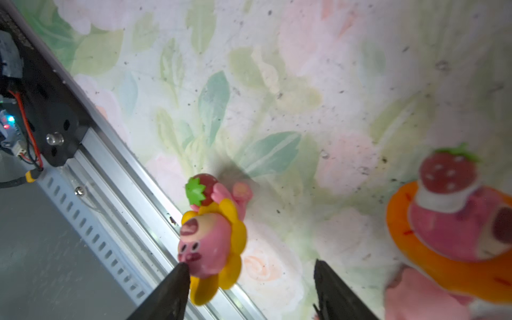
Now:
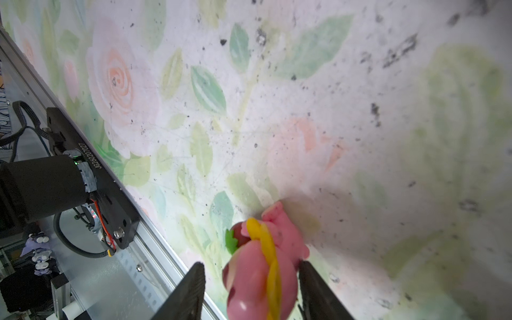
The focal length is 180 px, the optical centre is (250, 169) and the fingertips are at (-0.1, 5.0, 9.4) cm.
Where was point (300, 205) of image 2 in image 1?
[306, 79]
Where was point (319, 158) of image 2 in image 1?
[332, 26]
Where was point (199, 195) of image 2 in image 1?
[188, 79]
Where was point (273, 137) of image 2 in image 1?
[290, 2]
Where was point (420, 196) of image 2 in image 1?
[410, 60]
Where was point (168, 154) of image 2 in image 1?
[154, 26]
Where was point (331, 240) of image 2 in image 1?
[329, 114]
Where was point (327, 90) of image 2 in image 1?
out of view
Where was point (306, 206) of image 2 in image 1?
[311, 80]
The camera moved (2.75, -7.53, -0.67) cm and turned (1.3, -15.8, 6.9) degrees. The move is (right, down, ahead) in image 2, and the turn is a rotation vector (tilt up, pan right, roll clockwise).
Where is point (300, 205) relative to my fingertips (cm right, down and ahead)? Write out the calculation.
In image 1: (306, 79)
Lens distortion: small
Corrected for the turn = (306, 79) rotated by (-1.3, 15.8, -6.9) degrees = (353, 63)
Parallax in y = 63 - 205 = -142 px
Pixels from centre = 63 - 169 = -106 px
Depth = (focal length × move down - pixels from centre × move ahead) / parallax = (180 × (-7.53) - (-106) × (-0.67)) / (-142) = (-1355.4 - 71.02) / (-142) = -1426.42 / (-142) = 10.0 cm
Right of the camera = (x - centre x) × depth / focal length = (300 - 250) × 10.0 / 180 = 2.8 cm
Down from the camera = (y - centre y) × depth / focal length = (205 - 169) × 10.0 / 180 = 2.0 cm
Offset = (right, down, depth) - fingertips = (2.8, 2.0, 10.0) - (-0.1, 5.0, 9.4) = (2.9, -3.0, 0.6) cm
Between the fingers? no
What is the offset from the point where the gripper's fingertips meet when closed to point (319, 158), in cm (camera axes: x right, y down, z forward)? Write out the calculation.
In image 1: (332, 26)
Lens distortion: small
Corrected for the turn = (332, 26) rotated by (-1.3, 15.8, -6.9) degrees = (378, -4)
Parallax in y = -4 - 158 = -162 px
Pixels from centre = -4 - 169 = -173 px
Depth = (focal length × move down - pixels from centre × move ahead) / parallax = (180 × (-7.53) - (-173) × (-0.67)) / (-162) = (-1355.4 - 115.91) / (-162) = -1471.31 / (-162) = 9.1 cm
Right of the camera = (x - centre x) × depth / focal length = (319 - 250) × 9.1 / 180 = 3.5 cm
Down from the camera = (y - centre y) × depth / focal length = (158 - 169) × 9.1 / 180 = -0.6 cm
Offset = (right, down, depth) - fingertips = (3.5, -0.6, 9.1) - (-0.1, 5.0, 9.4) = (3.6, -5.6, -0.3) cm
Between the fingers? no
